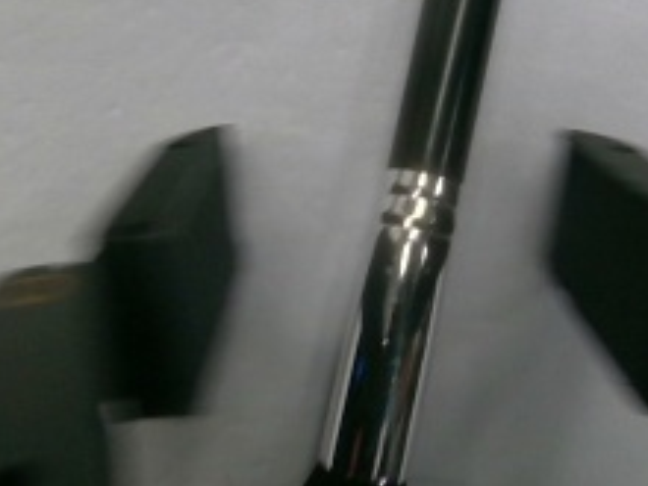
**distance from camera to the black-handled brush at column 452, row 63? Answer in cm. Roughly is fine. Write numbers in words.**
Nine centimetres.

**Can you tell how far the spot at pixel column 13, row 328 is from the camera? Answer in cm. Roughly is fine. Write numbers in words.**
Six centimetres.

**Roughly how far is the spot at pixel column 263, row 225 from the black-handled brush at column 452, row 63 in the actual scene? Answer in cm. Roughly is fine. Write numbers in words.**
Four centimetres.

**Please give distance of the spot at pixel column 13, row 328 from the spot at pixel column 57, row 195. Answer in cm. Roughly is fine. Write numbers in words.**
Five centimetres.

